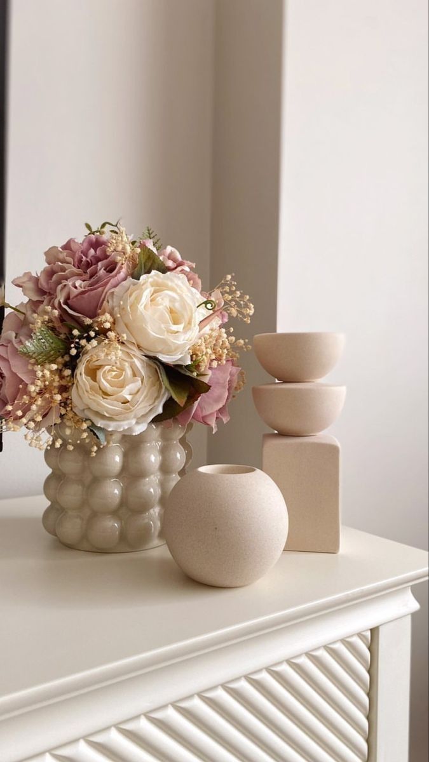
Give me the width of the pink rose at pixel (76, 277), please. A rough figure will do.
Roughly 10 centimetres.
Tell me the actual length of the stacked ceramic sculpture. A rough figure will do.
I'd put the stacked ceramic sculpture at 24 centimetres.
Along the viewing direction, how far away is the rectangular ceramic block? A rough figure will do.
Close to 108 centimetres.
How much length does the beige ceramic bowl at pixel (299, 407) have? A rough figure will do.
I'd say 9 centimetres.
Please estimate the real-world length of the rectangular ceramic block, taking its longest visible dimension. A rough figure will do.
13 centimetres or so.
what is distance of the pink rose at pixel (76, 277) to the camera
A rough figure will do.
Estimated at 101 centimetres.
